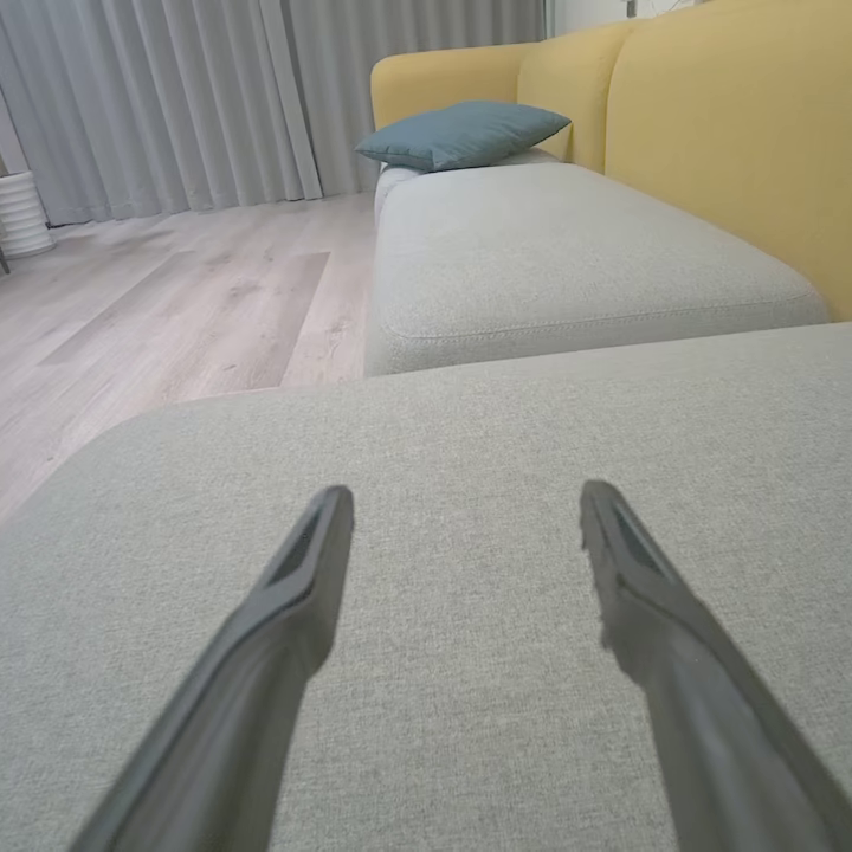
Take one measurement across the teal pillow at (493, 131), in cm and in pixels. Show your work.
Physical size ≈ 65.1 cm
Edge pixels: (356, 147), (568, 123)
Apparent size = sqrt((568 - 356)^2 + (147 - 123)^2) = 213 px
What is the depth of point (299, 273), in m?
2.092
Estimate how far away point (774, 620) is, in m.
0.237
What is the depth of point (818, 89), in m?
0.708
